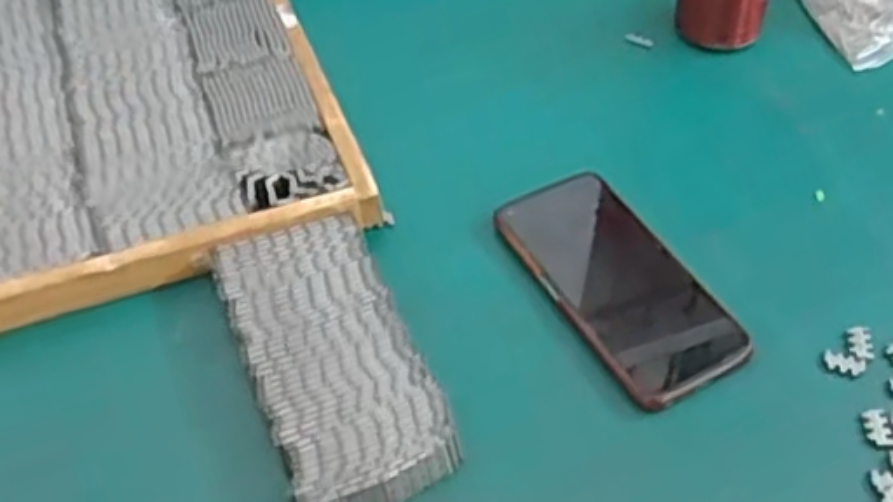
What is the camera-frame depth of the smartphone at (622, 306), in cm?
56.8
